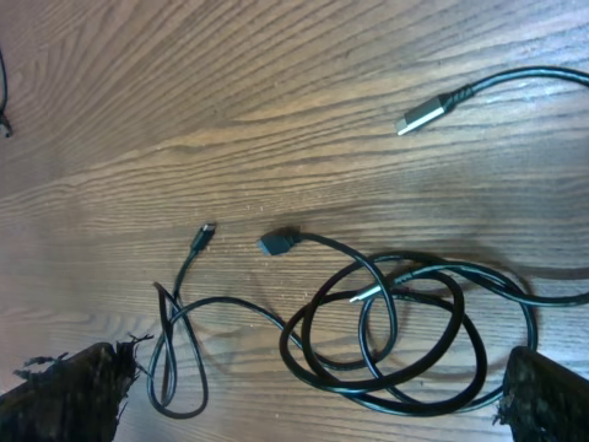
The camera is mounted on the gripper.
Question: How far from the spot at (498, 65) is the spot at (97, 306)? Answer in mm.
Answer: Around 470 millimeters.

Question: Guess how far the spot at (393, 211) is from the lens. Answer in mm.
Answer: Around 236 millimeters.

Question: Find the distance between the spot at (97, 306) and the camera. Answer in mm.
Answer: Around 475 millimeters.

